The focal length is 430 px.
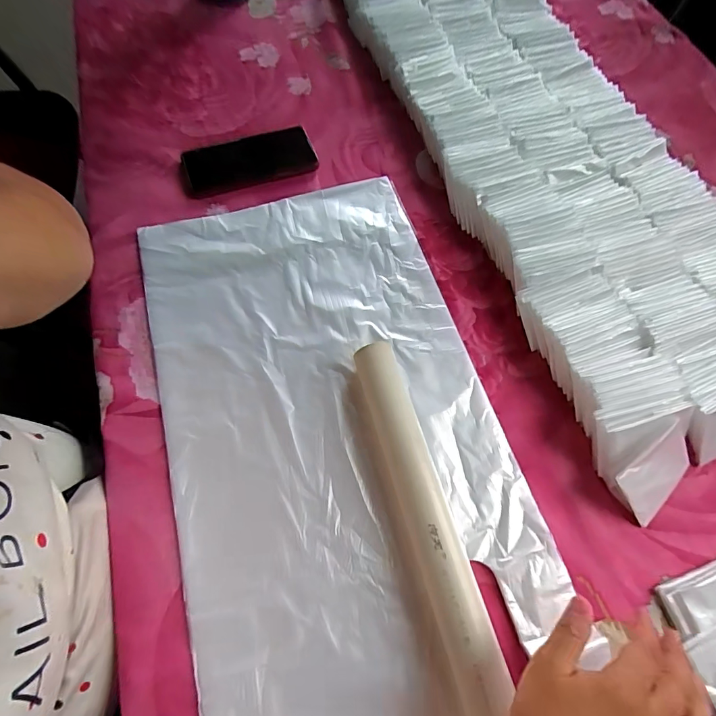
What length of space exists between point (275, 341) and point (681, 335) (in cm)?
40.6

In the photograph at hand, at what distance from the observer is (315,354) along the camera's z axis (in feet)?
1.451

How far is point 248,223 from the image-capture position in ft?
1.660

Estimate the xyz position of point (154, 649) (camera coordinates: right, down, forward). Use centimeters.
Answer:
(-16.0, 22.9, 33.4)

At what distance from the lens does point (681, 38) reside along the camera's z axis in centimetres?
68.3

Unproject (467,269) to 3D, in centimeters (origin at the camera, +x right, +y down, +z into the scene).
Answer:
(12.8, -10.3, 49.9)

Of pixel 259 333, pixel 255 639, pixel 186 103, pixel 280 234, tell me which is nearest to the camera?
pixel 255 639

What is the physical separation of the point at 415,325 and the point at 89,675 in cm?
41.2

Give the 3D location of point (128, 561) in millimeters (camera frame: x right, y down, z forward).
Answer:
(-195, 173, 361)

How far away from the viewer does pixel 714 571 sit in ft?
1.173

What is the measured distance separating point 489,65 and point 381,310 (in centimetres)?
39.5

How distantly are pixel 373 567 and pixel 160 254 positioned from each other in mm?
391

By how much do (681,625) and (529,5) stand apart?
30.71 inches

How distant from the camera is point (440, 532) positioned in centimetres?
33.9

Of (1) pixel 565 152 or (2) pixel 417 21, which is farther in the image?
(2) pixel 417 21

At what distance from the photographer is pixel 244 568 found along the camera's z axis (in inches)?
14.03

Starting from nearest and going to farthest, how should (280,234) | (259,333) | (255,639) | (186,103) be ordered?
1. (255,639)
2. (259,333)
3. (280,234)
4. (186,103)

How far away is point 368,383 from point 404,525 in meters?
0.128

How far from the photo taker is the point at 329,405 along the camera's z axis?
1.386 ft

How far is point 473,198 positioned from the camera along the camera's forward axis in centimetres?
49.0

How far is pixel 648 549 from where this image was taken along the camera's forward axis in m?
0.377

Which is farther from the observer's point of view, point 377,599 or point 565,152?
point 565,152
